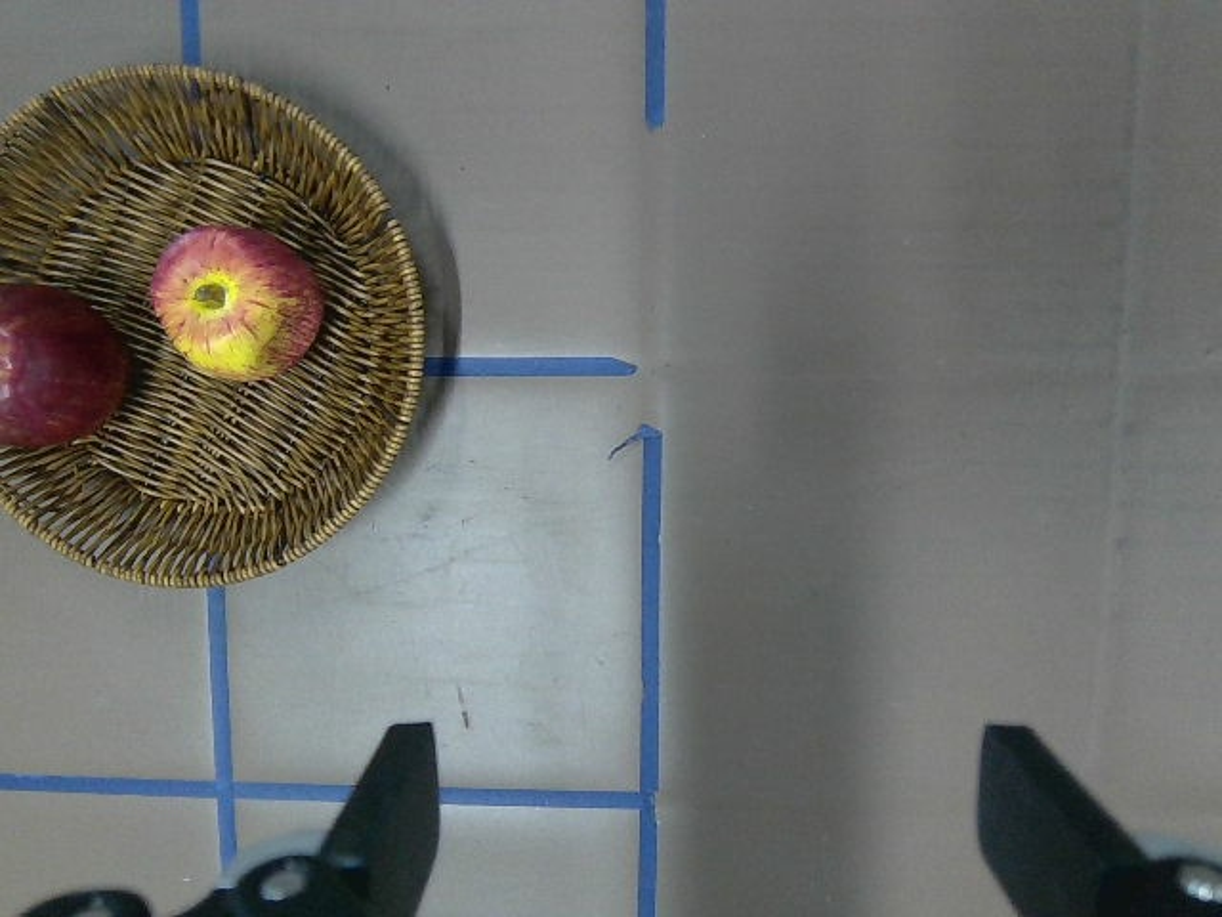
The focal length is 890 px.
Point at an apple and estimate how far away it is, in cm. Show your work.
Pixel: (235, 297)
Endpoints: (189, 362), (280, 241)
Apparent size = sqrt((280 - 189)^2 + (362 - 241)^2) = 151 px
True size: about 7.0 cm
Depth = focal length * true size / apparent size = 890 * 7.0 / 151 = 41.3 cm
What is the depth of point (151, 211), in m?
0.45
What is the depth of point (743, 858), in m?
0.49
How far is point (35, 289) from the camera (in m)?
0.42
